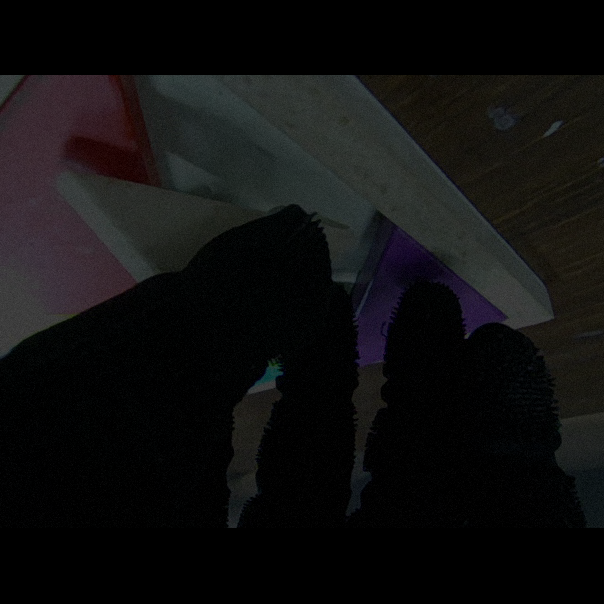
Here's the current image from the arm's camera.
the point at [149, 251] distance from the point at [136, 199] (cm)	1.0
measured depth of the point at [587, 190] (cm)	11.4
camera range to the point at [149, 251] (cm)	9.4
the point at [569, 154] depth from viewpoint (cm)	10.3
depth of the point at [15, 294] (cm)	13.3
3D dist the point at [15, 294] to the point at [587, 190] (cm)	14.6
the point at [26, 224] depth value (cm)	10.2
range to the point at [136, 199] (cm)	9.0
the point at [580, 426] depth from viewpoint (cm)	34.6
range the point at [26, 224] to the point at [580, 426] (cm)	36.2
